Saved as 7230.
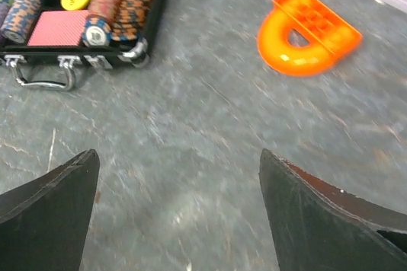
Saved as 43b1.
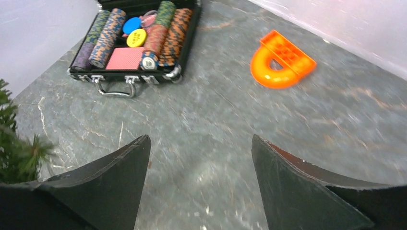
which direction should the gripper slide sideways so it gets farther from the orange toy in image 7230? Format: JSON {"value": "left"}
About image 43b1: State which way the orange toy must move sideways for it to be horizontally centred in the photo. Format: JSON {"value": "left"}
